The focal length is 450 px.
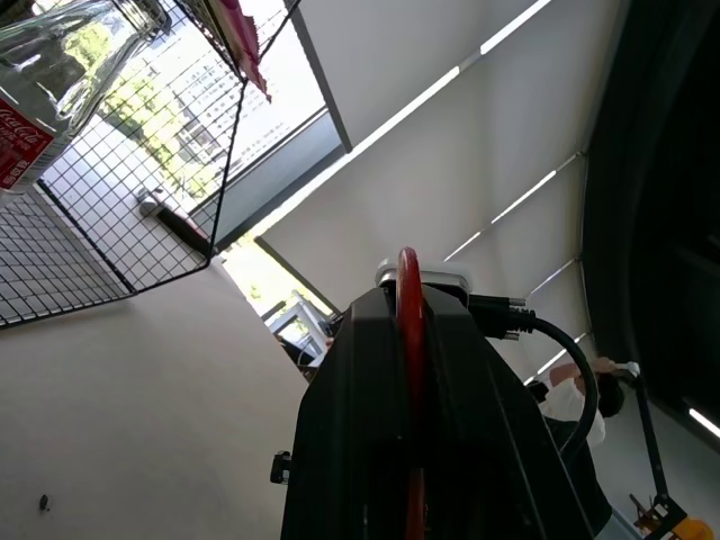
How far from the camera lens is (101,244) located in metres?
0.411

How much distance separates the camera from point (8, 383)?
214mm

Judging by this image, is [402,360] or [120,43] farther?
[120,43]

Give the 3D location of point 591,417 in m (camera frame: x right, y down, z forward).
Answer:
(0.107, 0.070, 0.207)

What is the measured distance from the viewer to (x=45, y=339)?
257 mm

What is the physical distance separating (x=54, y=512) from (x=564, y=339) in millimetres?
240

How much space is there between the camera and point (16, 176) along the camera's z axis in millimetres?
183

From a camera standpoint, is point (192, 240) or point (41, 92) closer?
point (41, 92)

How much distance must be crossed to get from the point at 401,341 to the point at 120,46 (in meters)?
0.194

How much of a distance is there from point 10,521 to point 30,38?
0.621ft

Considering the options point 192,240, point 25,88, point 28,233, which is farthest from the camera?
point 192,240

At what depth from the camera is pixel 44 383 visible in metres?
0.233

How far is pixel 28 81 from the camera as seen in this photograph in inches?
6.92

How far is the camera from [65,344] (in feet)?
0.882

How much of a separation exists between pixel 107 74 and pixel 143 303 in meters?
0.254

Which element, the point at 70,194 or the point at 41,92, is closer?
the point at 41,92

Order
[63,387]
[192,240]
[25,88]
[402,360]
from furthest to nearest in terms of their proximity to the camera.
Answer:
[192,240], [63,387], [25,88], [402,360]

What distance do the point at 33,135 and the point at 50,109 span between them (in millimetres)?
14

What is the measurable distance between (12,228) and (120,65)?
190 mm

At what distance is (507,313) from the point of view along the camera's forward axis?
19.7cm

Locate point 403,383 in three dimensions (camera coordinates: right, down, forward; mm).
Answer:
(6, 16, 64)

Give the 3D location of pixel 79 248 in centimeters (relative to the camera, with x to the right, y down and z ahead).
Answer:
(-23.8, -1.8, 36.8)

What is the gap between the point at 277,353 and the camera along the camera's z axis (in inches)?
25.68
